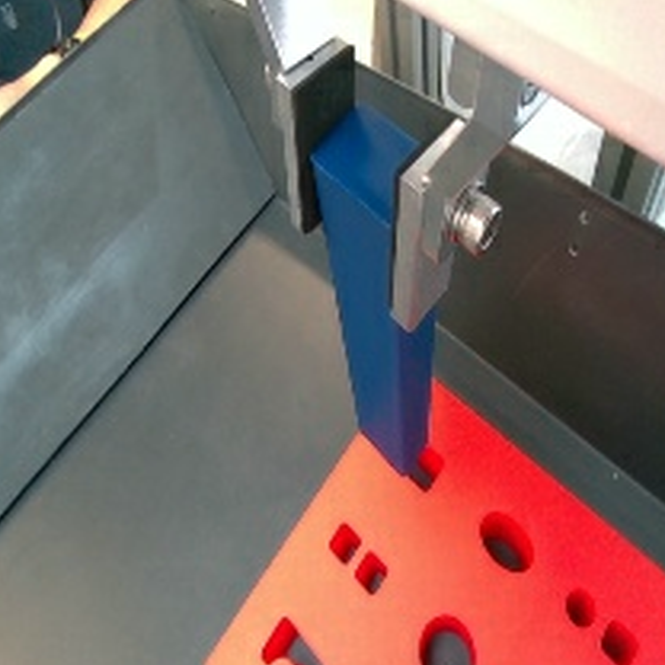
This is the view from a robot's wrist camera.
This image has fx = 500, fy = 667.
camera-to-spot at pixel (x=593, y=660) distance: 29.3 centimeters
range the spot at pixel (x=596, y=541) to the spot at pixel (x=49, y=164): 53.6 centimeters
the spot at pixel (x=260, y=382) depth value: 47.9 centimeters
which nearer the spot at pixel (x=234, y=663) vs the spot at pixel (x=49, y=164): the spot at pixel (x=234, y=663)
depth reading for the spot at pixel (x=155, y=247): 52.7 centimeters
camera depth of the spot at pixel (x=289, y=55): 12.2 centimeters
the spot at pixel (x=596, y=541) observed depth: 32.1 centimeters
